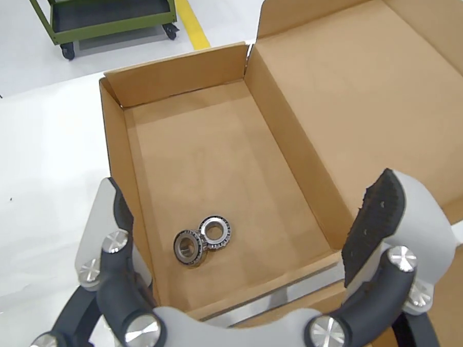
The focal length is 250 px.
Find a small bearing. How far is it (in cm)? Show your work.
Position in the image: (214, 222)
Edges: (208, 217), (224, 246)
Apparent size = sqrt((224 - 208)^2 + (246 - 217)^2) = 33 px
Real size: about 3.7 cm
Distance from the camera = focal length * real size / apparent size = 250 * 3.7 / 33 = 28.0 cm
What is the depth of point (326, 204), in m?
0.268
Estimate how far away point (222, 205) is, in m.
0.303
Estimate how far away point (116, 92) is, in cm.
34.5
